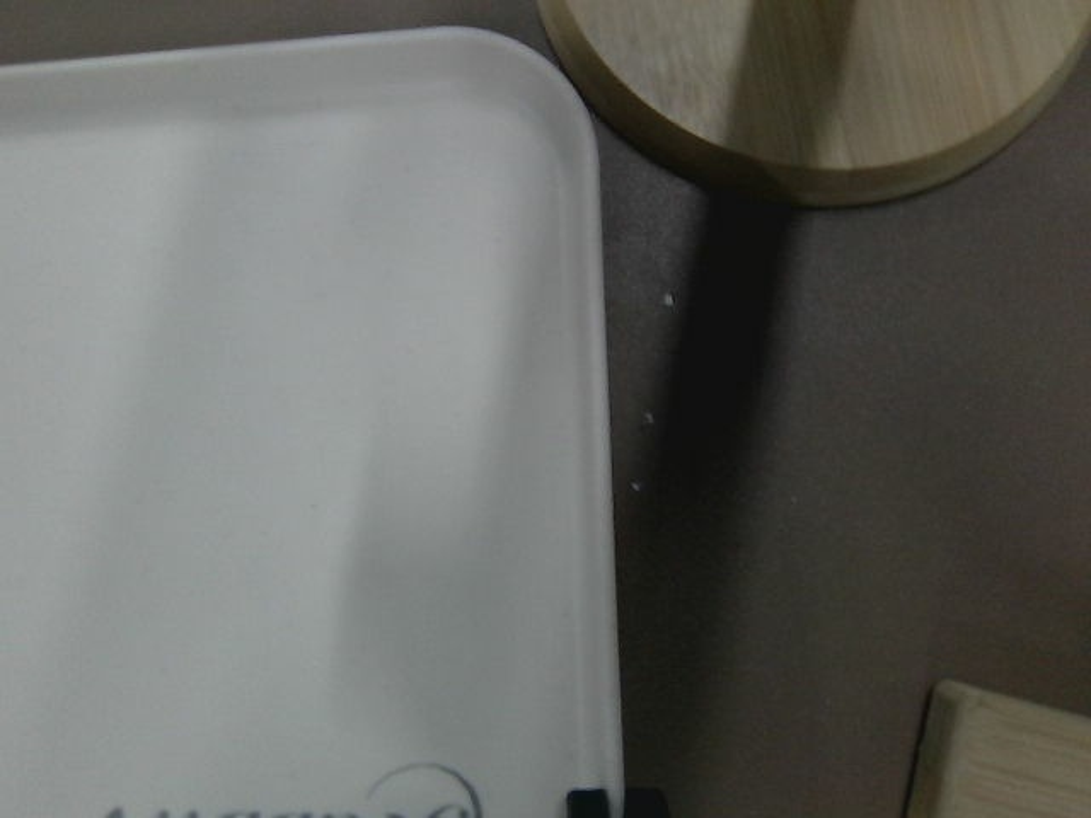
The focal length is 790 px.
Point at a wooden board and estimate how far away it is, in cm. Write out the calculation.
Pixel: (802, 101)
Endpoints: (592, 102), (1044, 102)
Span in pixels = 1044 - 592 = 452 px
Physical span: about 11.0 cm
Distance from the camera = focal length * physical span / span in pixels = 790 * 11.0 / 452 = 19.2 cm
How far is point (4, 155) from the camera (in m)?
0.21
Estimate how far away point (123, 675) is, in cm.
18.6
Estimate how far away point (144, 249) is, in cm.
20.1
